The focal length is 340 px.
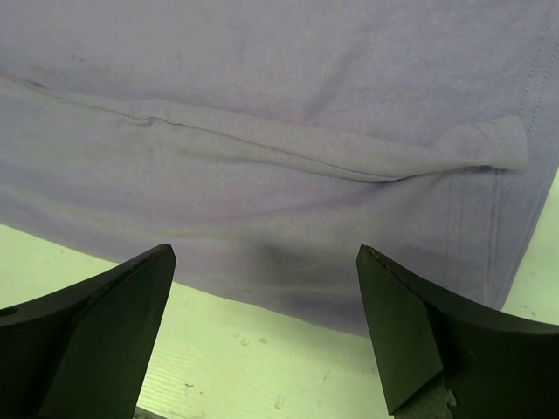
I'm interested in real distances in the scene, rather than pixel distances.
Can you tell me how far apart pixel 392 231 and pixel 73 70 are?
243 mm

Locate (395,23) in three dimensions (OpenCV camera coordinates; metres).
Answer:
(0.059, -0.098, 0.173)

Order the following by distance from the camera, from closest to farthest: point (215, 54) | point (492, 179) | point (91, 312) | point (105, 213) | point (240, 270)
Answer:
point (91, 312)
point (492, 179)
point (215, 54)
point (240, 270)
point (105, 213)

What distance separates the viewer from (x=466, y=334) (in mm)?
64

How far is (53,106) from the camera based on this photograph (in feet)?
0.827

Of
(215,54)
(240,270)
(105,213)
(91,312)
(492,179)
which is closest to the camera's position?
(91,312)

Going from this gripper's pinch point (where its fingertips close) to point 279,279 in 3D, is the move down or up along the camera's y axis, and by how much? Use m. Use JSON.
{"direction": "down", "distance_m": 0.027}

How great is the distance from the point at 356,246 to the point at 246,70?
12.4 cm

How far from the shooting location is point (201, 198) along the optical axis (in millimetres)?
232

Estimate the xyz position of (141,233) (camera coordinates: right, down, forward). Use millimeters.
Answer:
(-103, 14, 255)

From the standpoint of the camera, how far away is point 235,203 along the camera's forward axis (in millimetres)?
225

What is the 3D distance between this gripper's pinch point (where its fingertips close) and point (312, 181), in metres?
0.072

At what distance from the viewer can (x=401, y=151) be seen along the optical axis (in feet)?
0.611

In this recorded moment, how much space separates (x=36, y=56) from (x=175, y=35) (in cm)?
11.9

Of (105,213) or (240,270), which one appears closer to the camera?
(240,270)

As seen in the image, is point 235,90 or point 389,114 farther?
point 235,90

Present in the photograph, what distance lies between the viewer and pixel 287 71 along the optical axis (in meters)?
0.195

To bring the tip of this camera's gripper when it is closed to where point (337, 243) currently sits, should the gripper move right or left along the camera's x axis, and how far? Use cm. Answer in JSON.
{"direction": "right", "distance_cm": 4.2}

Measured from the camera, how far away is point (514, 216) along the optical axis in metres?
0.177

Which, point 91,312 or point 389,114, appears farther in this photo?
point 389,114

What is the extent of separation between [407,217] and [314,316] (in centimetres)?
8.9

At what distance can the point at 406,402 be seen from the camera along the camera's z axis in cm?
9.4

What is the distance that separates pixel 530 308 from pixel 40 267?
1.211 feet

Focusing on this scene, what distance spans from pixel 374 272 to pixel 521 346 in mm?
75

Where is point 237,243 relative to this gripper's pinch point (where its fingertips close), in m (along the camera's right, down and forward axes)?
(-0.023, 0.003, 0.083)

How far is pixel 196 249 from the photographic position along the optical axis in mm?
244

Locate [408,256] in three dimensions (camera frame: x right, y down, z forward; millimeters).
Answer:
(75, 24, 199)
